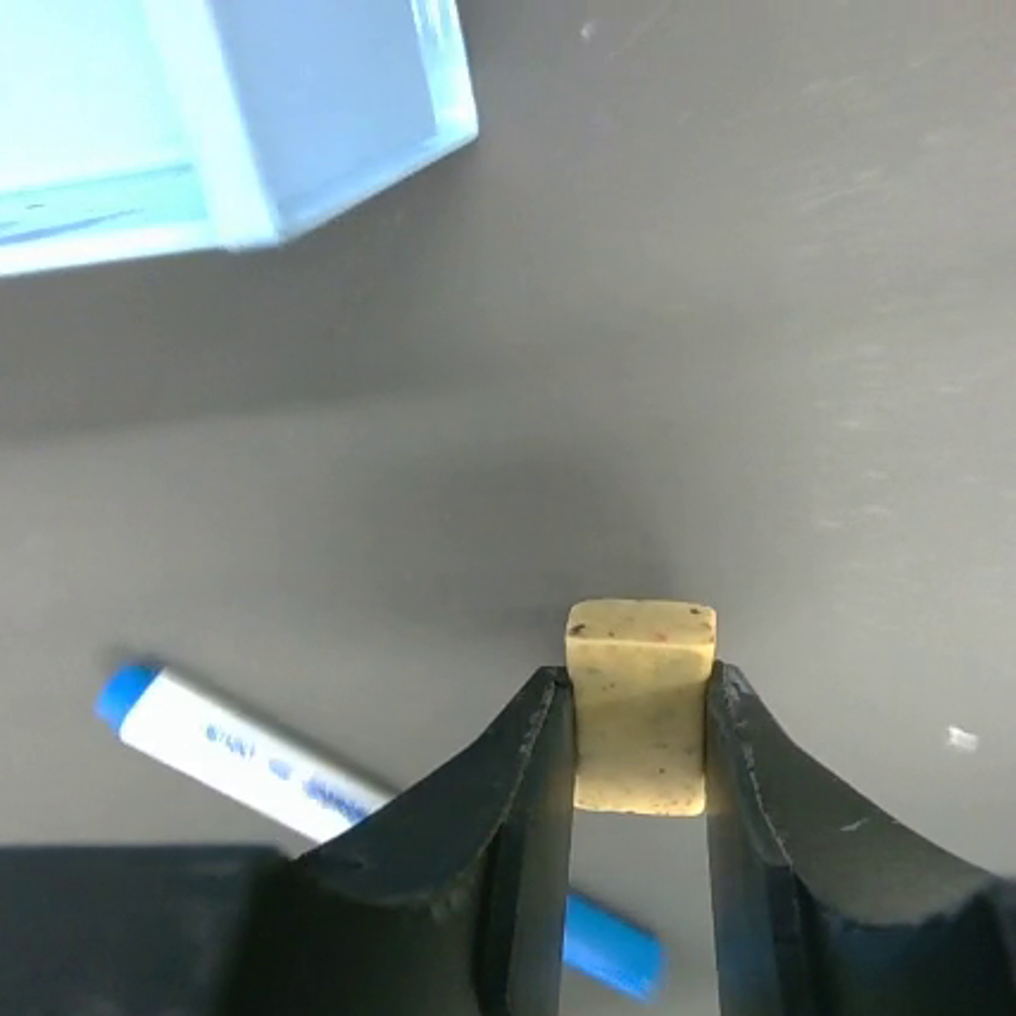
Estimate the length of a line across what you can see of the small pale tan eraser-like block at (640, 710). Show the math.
Physical size ≈ 3.4 cm
Edges: (640, 600), (640, 812)
Size in pixels = 812 - 600 = 212 px
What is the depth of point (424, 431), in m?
0.152
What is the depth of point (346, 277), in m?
0.142
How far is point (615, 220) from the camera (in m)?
0.136
